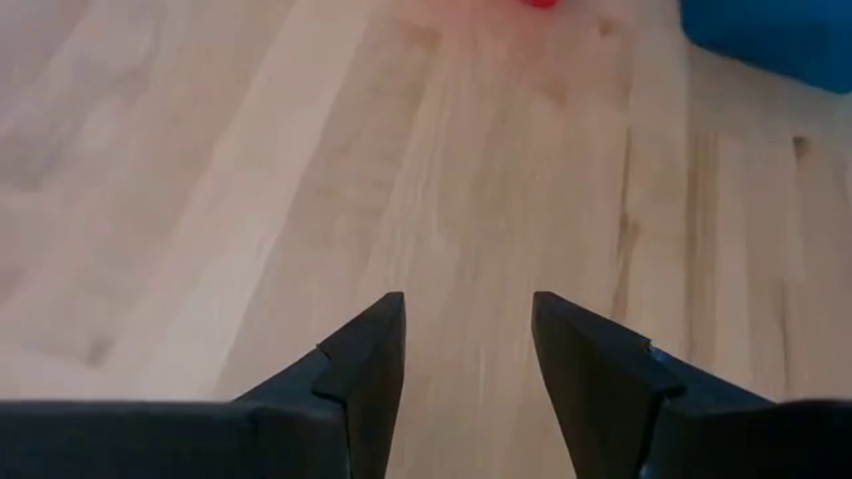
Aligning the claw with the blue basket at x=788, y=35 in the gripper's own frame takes 25.6 cm right and 9.3 cm up.
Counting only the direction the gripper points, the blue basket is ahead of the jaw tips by 25.6 cm.
